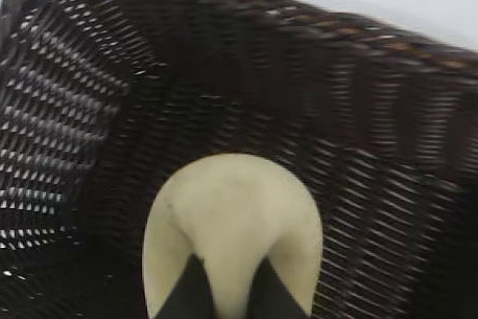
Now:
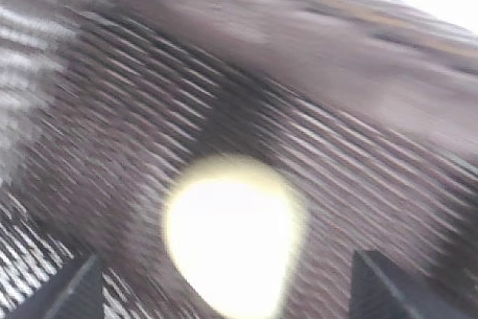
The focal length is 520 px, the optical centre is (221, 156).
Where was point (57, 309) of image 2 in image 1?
on the gripper
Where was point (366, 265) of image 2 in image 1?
on the gripper
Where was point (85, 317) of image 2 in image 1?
on the gripper
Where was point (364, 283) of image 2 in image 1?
on the gripper
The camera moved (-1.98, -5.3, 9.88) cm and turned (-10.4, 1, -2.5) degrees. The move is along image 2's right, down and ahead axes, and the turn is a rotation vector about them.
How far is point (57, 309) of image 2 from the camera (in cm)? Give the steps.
In image 1: it moves with the camera, so can't triangulate
Depth ≈ 9.0 cm
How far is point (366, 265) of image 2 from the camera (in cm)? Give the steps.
In image 1: it moves with the camera, so can't triangulate
Depth ≈ 10.7 cm
